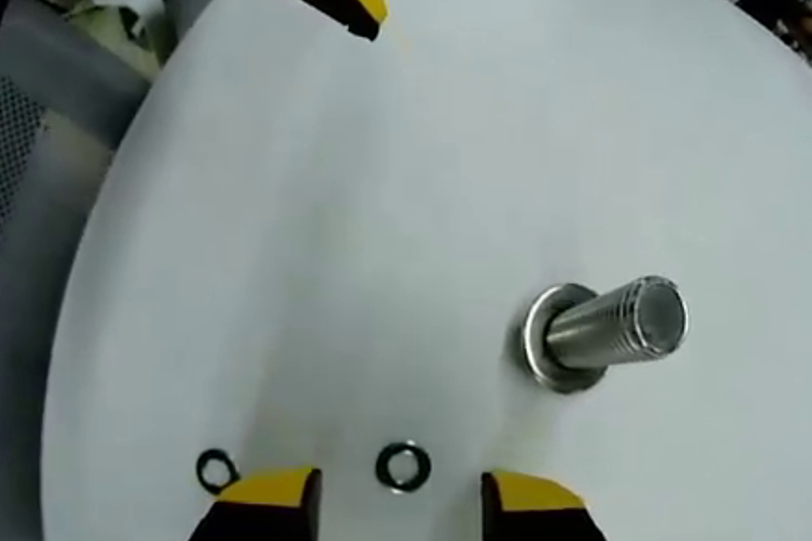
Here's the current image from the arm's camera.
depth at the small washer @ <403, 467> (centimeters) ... 12.8
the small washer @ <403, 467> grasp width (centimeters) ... 1.9
